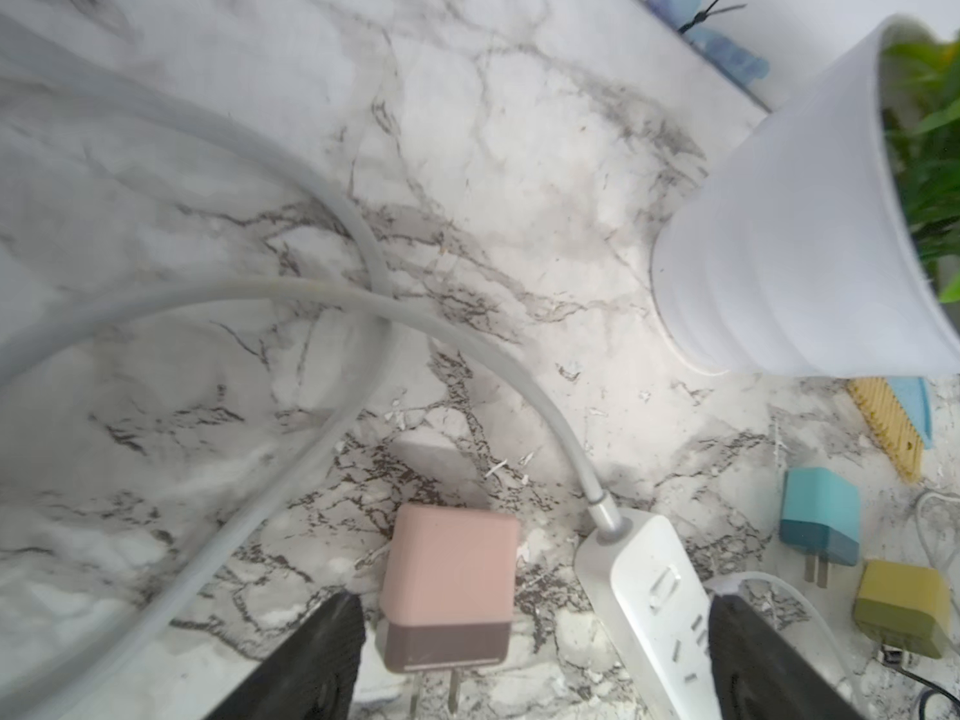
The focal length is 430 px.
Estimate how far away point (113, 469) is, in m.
0.125
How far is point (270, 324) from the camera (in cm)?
15.0
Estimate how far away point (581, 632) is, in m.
0.192
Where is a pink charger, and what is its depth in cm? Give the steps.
Position in the image: (449, 581)
Endpoints: (381, 586), (514, 596)
Size in pixels = sqrt((514 - 381)**2 + (596 - 586)**2) = 133 px
Physical size ~ 4.4 cm
Distance from the camera = focal length * physical size / size in pixels = 430 * 4.4 / 133 = 14.2 cm
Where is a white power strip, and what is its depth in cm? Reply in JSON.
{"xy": [650, 608], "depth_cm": 18.0}
